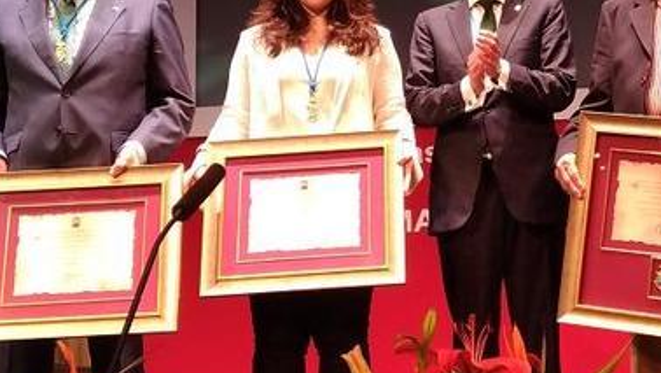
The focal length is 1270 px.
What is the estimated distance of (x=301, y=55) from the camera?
3.17 metres

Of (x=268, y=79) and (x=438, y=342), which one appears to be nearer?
(x=268, y=79)

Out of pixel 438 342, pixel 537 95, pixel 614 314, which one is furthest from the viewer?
pixel 438 342

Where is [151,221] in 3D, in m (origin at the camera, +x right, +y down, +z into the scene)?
(-0.38, 0.07, 2.80)

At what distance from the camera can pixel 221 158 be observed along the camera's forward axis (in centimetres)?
296

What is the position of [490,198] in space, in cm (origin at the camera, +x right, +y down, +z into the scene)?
(40, 3, 313)

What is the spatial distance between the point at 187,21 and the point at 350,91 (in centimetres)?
239

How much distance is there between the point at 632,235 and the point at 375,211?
22.5 inches

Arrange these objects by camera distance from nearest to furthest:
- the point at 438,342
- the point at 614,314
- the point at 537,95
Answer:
the point at 614,314 → the point at 537,95 → the point at 438,342

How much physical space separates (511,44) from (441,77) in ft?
0.68

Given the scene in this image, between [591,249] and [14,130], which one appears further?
[14,130]

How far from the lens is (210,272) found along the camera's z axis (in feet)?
9.42

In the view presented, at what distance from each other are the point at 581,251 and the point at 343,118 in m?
0.73

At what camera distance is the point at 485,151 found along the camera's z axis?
3.13 metres

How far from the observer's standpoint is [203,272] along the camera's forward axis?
2896mm

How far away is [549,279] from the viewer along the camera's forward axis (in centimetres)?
311

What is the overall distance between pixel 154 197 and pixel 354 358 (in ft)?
4.89

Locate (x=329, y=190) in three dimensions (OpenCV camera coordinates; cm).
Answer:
(0, 1, 289)

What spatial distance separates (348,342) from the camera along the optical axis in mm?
3035

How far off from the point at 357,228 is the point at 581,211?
50 cm

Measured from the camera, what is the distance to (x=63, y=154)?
316cm

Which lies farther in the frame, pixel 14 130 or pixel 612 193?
pixel 14 130

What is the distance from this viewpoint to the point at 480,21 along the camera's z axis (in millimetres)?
3300
